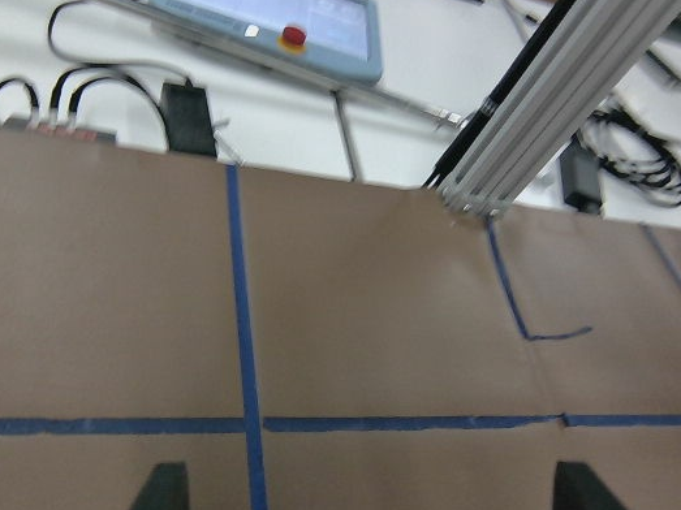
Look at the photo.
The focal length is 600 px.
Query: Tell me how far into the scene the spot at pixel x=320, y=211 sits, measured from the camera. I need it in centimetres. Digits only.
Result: 44.1
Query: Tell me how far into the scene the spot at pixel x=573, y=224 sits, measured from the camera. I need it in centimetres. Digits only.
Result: 51.2
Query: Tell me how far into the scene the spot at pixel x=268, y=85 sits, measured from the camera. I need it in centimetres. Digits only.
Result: 58.4
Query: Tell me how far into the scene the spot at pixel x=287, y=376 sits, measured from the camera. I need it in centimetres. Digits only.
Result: 37.6
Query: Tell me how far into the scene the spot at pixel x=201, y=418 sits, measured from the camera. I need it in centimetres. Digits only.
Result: 34.9
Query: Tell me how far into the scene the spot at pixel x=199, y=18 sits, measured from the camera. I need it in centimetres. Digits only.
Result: 60.1
